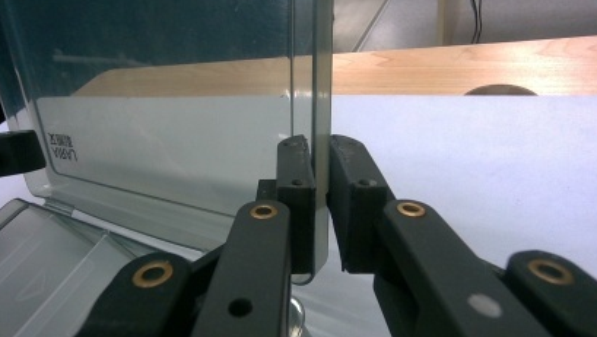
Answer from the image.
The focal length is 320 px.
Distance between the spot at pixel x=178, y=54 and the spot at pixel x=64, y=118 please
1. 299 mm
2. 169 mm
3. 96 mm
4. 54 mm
3. 96 mm
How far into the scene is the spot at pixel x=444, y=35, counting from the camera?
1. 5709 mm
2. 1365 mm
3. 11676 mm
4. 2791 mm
2. 1365 mm
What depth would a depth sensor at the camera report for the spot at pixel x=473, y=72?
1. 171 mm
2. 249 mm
2. 249 mm
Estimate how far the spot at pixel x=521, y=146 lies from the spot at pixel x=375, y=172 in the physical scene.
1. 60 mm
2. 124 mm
2. 124 mm
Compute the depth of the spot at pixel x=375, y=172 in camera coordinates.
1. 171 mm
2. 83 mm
2. 83 mm
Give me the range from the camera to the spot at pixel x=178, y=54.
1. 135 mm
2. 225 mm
1. 135 mm
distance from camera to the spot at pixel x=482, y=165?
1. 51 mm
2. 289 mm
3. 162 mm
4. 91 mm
3. 162 mm
